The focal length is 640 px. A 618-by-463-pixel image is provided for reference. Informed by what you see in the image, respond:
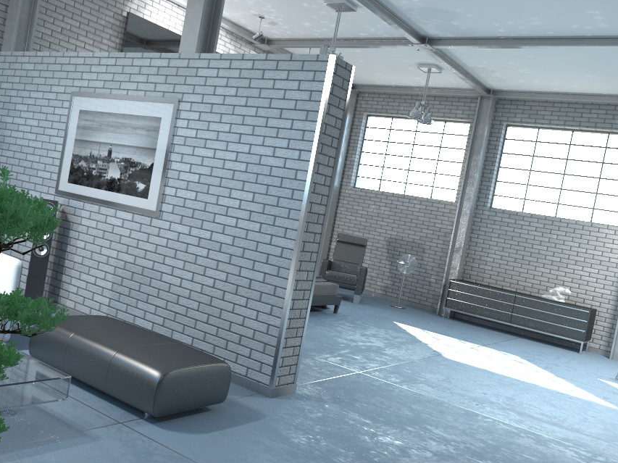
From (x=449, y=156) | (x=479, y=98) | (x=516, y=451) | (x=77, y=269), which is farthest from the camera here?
(x=449, y=156)

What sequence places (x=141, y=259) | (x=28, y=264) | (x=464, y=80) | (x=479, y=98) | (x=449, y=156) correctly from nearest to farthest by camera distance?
(x=141, y=259)
(x=28, y=264)
(x=464, y=80)
(x=479, y=98)
(x=449, y=156)

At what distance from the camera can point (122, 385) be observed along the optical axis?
12.4 feet

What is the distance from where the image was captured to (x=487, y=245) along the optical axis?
37.0ft

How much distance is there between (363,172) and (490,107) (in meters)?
2.87

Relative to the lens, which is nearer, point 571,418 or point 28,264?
point 571,418

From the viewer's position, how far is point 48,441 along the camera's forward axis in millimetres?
3187

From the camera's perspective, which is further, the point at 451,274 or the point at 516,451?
the point at 451,274

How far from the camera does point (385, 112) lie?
1257 centimetres

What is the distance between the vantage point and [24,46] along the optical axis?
7.12m

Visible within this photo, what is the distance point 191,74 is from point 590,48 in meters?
5.03

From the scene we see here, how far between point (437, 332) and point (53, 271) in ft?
17.7

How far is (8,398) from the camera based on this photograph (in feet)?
10.4

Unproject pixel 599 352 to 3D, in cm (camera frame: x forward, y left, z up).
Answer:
(1017, -453, -189)

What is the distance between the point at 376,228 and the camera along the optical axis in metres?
12.5

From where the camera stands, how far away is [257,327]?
4755mm

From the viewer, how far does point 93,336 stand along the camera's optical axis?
13.4 feet

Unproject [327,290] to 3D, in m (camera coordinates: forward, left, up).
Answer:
(9.01, -0.26, -0.82)

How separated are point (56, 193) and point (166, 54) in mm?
1830

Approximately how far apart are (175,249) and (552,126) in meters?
7.85

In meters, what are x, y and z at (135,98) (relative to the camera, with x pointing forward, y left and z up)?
(5.67, 1.54, 1.18)

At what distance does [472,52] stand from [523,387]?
191 inches
